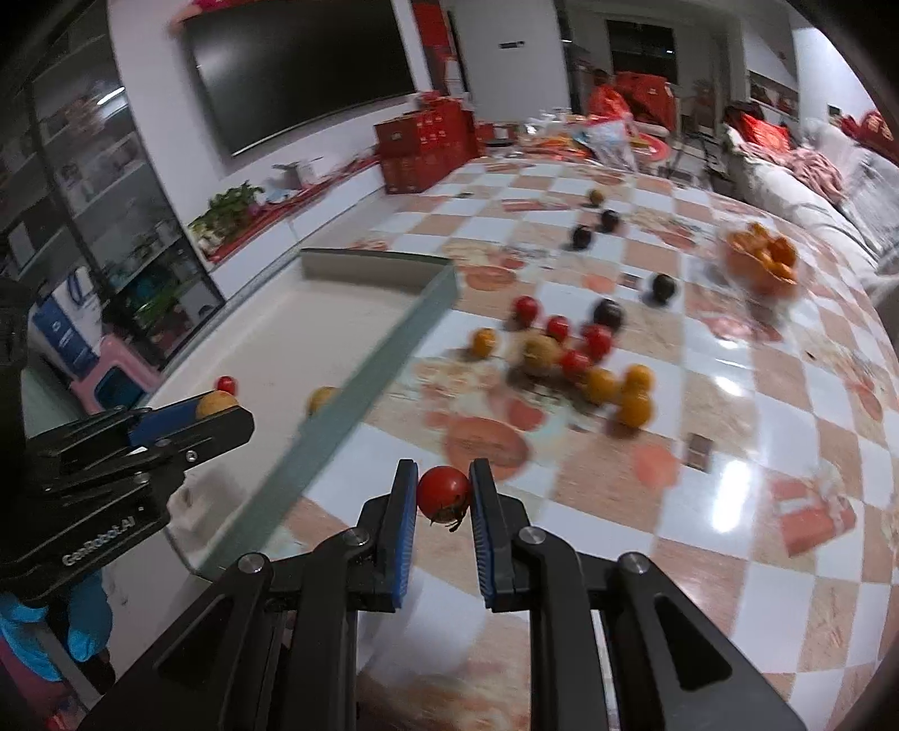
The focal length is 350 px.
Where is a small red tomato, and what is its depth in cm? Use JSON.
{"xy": [444, 488], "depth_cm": 10.8}
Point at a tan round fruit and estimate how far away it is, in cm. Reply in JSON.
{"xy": [213, 402], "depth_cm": 14.0}
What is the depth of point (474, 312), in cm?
27.7
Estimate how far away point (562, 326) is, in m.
0.224
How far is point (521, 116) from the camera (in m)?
3.337
